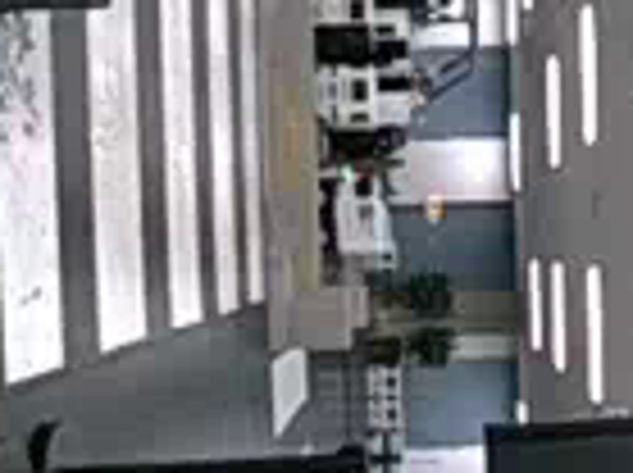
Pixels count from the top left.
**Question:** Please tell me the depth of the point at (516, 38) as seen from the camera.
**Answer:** The depth of the point at (516, 38) is 1214.5 cm.

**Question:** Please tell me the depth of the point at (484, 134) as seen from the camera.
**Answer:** The depth of the point at (484, 134) is 1222.7 cm.

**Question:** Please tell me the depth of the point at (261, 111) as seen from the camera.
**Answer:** The depth of the point at (261, 111) is 672.8 cm.

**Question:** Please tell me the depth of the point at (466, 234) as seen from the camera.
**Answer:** The depth of the point at (466, 234) is 1211.1 cm.

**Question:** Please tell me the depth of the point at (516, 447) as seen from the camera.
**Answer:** The depth of the point at (516, 447) is 167.6 cm.

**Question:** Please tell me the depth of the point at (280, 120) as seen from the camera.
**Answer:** The depth of the point at (280, 120) is 723.0 cm.

